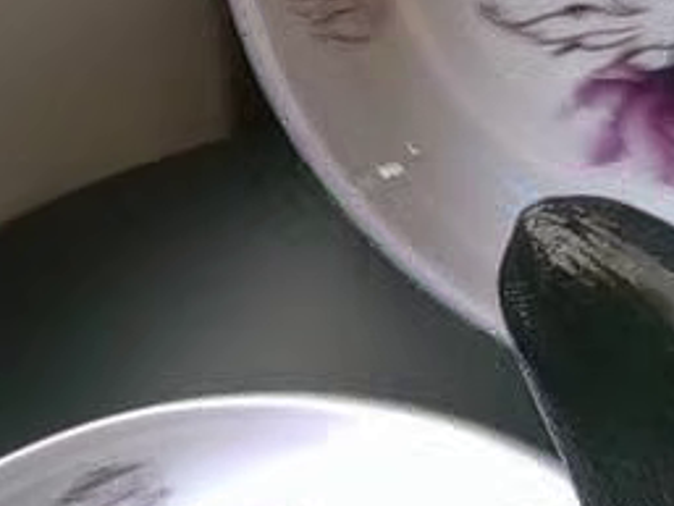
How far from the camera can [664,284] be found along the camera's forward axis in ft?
0.282

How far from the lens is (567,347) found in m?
0.097

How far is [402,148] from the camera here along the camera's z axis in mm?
214

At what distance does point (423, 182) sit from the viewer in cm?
21.3

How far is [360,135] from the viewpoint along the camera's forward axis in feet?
0.695

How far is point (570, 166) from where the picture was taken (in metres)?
0.214

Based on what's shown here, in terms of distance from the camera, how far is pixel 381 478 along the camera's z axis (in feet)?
0.805
